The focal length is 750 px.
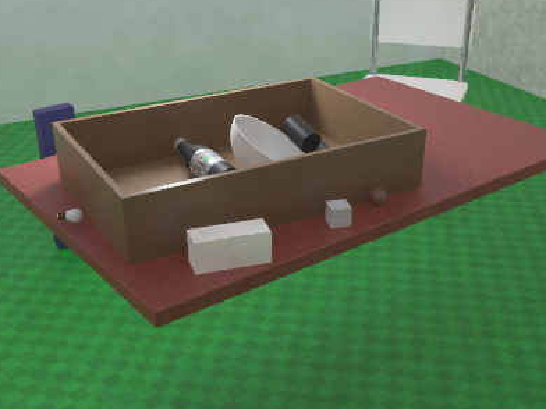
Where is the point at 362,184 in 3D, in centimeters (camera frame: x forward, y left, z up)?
(140.1, -16.6, 3.7)

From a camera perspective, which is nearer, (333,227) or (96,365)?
(333,227)

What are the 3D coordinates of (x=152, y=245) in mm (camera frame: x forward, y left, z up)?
(1223, 196, -67)

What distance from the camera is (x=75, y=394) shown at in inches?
83.49

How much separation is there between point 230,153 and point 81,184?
0.373 meters

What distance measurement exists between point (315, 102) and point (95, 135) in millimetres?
510

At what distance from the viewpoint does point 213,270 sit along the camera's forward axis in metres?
1.193

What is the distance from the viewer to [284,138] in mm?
1541

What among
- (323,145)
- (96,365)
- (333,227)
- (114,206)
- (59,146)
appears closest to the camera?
(114,206)

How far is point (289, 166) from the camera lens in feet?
4.266

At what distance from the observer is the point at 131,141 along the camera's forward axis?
61.55 inches

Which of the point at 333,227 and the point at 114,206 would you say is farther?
the point at 333,227

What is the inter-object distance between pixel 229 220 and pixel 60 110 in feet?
5.258

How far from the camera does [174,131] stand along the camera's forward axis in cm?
160.5

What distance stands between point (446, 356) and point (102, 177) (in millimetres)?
1401

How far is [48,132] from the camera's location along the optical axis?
105.79 inches

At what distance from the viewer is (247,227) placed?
120.7cm

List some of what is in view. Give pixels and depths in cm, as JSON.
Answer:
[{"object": "block", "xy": [229, 246], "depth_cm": 118.4}, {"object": "cylinder", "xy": [301, 134], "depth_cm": 148.8}]
